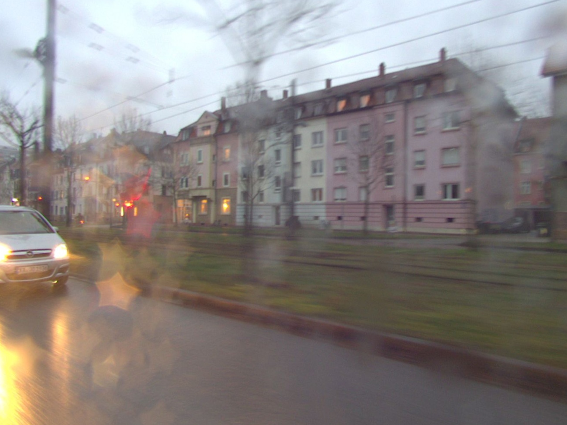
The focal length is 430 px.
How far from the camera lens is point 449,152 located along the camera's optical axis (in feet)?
123

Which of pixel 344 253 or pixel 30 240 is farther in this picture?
pixel 344 253

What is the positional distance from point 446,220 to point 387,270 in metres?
30.2

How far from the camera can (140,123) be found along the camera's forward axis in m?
34.1

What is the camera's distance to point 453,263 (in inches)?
453

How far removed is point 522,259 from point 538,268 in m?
2.69

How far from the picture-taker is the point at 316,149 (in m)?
47.7

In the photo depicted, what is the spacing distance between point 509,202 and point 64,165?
44541 mm

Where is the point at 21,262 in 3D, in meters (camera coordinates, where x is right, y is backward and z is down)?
(-5.04, -8.52, 0.94)

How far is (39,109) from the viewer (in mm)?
16971

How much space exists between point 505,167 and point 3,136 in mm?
42333

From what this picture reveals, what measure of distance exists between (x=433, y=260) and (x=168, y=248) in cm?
975

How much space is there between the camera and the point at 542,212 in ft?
162

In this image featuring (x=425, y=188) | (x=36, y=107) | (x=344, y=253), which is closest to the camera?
(x=344, y=253)

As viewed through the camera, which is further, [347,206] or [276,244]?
[347,206]

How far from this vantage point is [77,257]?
522 inches

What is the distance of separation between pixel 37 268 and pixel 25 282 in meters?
0.34

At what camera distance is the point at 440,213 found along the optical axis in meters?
38.0

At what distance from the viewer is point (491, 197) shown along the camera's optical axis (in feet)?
131

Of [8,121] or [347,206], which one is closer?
[8,121]

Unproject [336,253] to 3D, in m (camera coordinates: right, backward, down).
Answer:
(1.89, -15.20, 1.39)

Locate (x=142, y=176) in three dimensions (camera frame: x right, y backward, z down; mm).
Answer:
(-25664, -79807, -6428)

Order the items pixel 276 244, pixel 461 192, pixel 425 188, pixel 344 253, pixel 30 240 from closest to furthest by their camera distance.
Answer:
pixel 30 240, pixel 344 253, pixel 276 244, pixel 461 192, pixel 425 188
